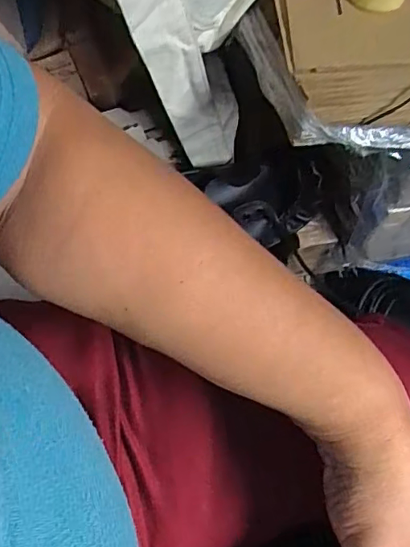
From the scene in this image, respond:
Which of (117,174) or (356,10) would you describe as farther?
(356,10)

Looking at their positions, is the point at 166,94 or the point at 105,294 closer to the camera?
the point at 105,294

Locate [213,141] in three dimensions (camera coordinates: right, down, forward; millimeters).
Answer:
(9, -138, 560)

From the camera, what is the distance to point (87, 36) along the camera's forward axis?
1.635ft

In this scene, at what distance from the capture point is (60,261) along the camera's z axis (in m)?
0.224

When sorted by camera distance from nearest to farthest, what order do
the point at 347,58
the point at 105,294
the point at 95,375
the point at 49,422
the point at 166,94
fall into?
the point at 49,422 → the point at 105,294 → the point at 95,375 → the point at 347,58 → the point at 166,94

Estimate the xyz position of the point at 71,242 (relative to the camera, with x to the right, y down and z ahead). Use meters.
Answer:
(-0.054, -0.013, 0.218)

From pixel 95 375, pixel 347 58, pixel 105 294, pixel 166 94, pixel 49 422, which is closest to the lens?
pixel 49 422

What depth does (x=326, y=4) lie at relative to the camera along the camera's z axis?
1.268 feet

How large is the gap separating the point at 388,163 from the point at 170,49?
189 mm

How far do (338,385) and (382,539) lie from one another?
67mm

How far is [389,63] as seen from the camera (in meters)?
0.378

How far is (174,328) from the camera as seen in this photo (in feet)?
0.757

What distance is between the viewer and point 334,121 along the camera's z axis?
392 millimetres

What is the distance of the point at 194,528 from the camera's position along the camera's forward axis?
0.974 ft

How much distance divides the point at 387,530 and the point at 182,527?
0.387 feet

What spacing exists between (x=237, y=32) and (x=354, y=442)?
0.339 meters

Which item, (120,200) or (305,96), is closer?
(120,200)

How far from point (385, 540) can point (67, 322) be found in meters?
0.188

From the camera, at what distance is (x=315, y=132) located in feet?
1.297

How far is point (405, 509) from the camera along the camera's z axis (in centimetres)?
22.6

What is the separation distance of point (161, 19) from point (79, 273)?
0.240m

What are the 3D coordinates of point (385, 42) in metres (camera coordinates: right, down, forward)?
(0.126, -0.162, 0.378)
